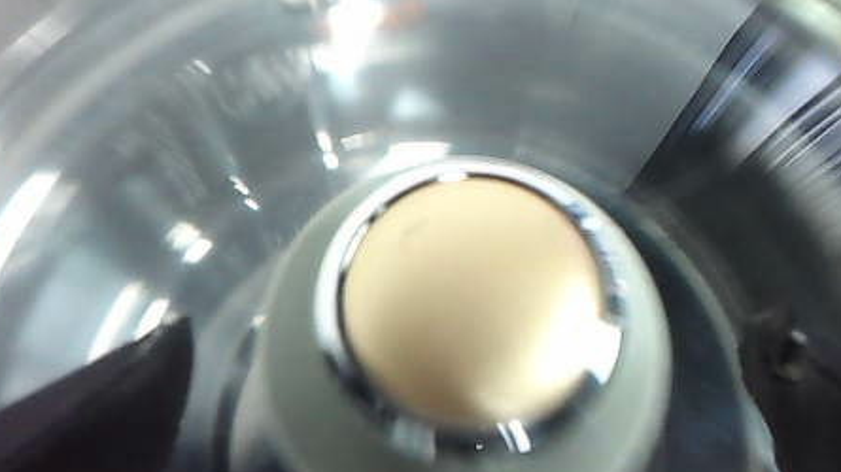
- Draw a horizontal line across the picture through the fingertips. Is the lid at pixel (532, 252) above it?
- Yes
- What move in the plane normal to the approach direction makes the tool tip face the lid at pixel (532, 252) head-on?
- Right 0.9 cm; up 1.5 cm
